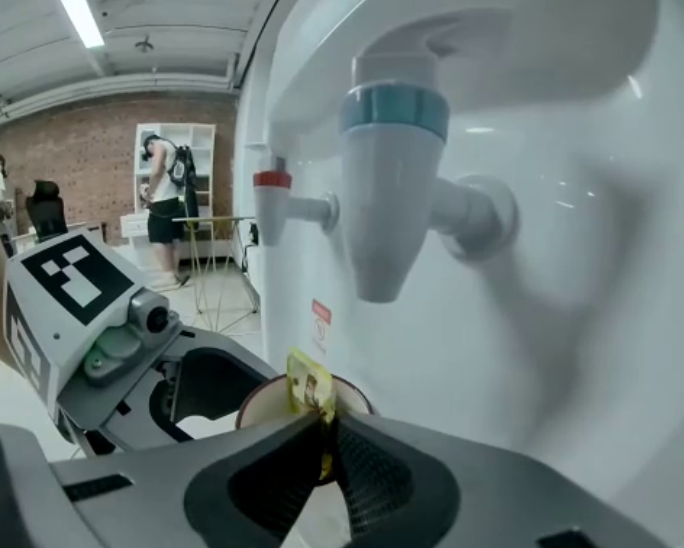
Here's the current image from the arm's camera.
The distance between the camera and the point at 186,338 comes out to 136 mm.
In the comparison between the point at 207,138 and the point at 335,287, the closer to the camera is the point at 335,287.
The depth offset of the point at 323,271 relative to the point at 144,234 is -1869 mm.
